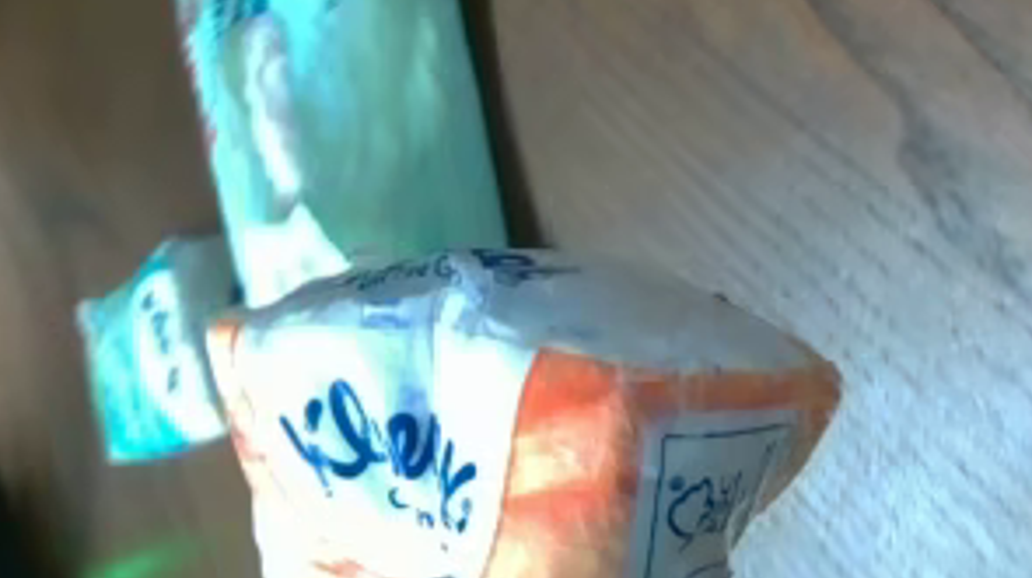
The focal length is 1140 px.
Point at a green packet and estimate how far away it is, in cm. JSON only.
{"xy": [323, 33], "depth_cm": 22.3}
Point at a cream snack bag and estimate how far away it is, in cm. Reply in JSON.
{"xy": [526, 425], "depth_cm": 7.2}
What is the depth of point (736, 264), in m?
0.200
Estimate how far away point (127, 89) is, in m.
0.359
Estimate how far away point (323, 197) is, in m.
0.224
